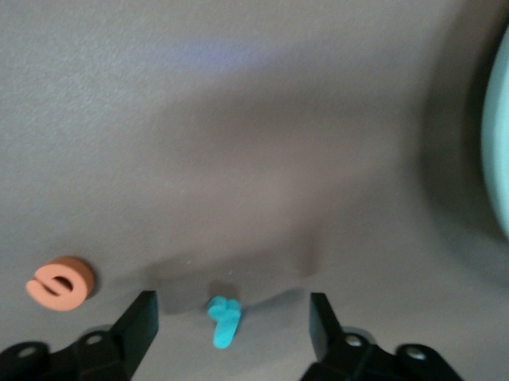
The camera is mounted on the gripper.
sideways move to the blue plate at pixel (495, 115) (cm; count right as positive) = 9.7
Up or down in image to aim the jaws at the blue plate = up
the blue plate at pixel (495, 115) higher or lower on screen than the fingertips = higher
